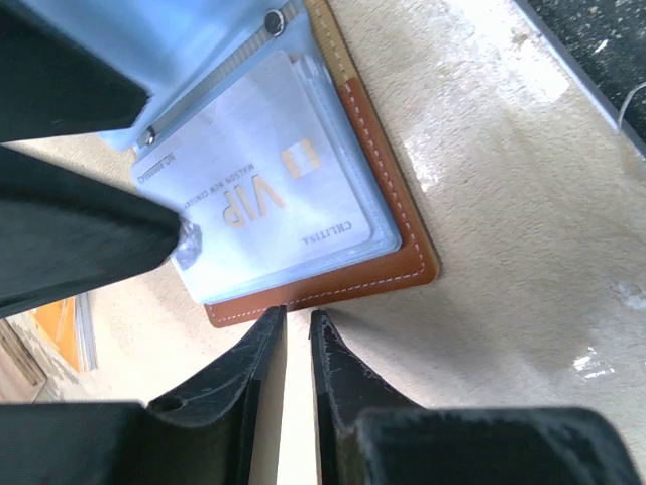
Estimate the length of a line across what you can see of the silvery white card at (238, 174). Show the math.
True size ≈ 5.4 cm
Opposite edges: (206, 107), (284, 269)
Apparent size = √((284 - 206)² + (269 - 107)²) = 180 px
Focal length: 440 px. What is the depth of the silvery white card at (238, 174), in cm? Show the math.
Distance = focal length · true size / apparent size = 440 · 5.4 / 180 = 13.2 cm
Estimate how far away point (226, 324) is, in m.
0.18
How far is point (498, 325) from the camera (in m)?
0.12
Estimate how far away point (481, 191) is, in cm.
10.7
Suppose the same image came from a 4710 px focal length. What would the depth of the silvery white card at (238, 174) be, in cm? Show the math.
Distance = focal length · true size / apparent size = 4710 · 5.4 / 180 = 141.3 cm
